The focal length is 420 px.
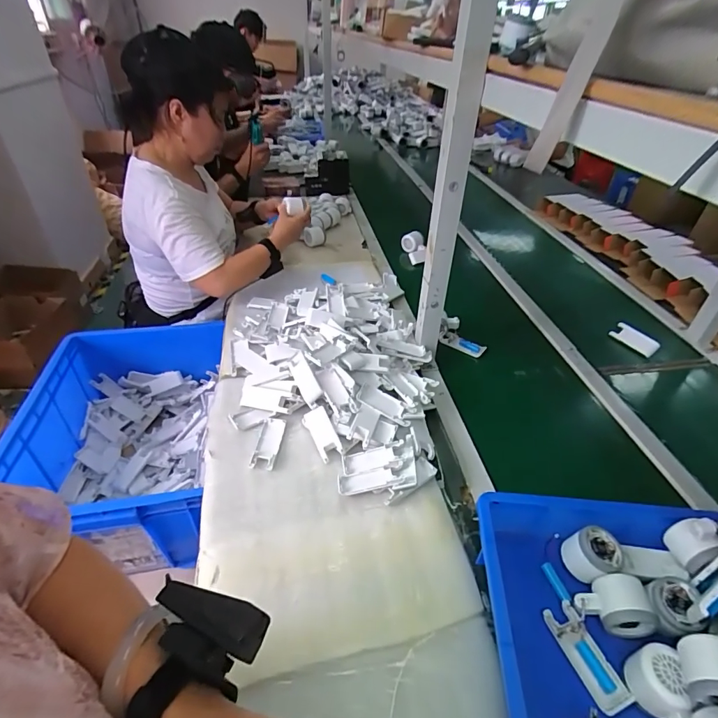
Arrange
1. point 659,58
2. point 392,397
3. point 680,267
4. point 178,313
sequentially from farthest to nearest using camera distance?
point 680,267 > point 178,313 > point 392,397 > point 659,58

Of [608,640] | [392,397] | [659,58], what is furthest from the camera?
[392,397]

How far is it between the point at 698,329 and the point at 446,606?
37.06 inches

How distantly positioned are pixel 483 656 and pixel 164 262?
103.0 cm

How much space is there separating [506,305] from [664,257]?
2.390 feet

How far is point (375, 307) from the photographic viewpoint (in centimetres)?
96.3

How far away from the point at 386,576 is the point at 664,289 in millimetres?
1155

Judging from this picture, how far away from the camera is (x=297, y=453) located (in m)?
0.704

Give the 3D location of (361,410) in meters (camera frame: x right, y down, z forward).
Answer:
(0.004, 0.089, 0.723)

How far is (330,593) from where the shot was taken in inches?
20.85

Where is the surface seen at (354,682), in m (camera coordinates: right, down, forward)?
(-0.004, 0.355, 0.465)

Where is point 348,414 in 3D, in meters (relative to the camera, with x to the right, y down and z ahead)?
(-0.018, 0.096, 0.726)

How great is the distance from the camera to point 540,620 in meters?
0.509

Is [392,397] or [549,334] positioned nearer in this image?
[392,397]

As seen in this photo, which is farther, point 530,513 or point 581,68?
point 530,513

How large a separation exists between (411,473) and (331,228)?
38.44 inches

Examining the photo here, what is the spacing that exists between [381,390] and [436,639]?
384 millimetres

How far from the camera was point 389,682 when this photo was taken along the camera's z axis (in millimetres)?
465

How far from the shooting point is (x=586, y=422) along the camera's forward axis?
112.4cm

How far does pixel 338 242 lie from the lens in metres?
1.328

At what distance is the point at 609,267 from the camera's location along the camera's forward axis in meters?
1.344

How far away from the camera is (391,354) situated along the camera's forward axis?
843 mm

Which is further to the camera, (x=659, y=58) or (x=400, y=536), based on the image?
(x=400, y=536)
